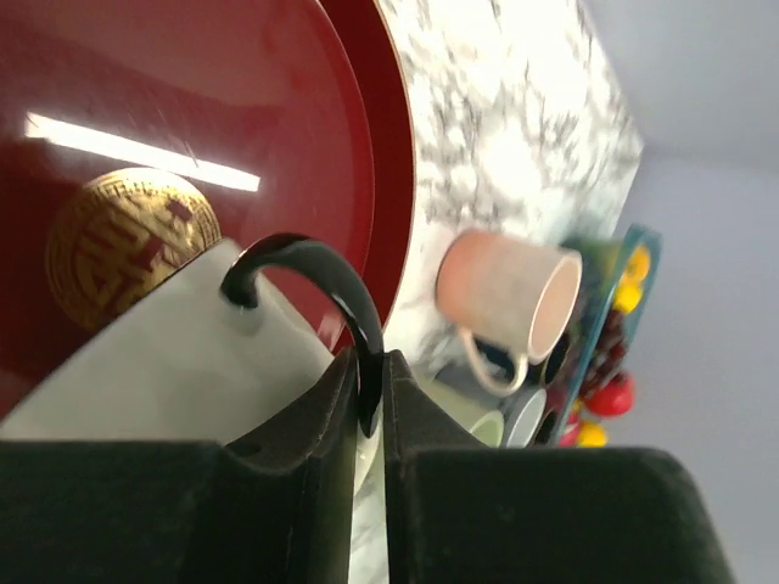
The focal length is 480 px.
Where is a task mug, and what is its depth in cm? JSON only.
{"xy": [506, 291], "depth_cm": 34.6}
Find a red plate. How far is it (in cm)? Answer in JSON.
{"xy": [234, 96], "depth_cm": 20.3}
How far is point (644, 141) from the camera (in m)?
0.733
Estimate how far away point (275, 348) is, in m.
0.131
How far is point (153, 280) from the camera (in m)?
0.203
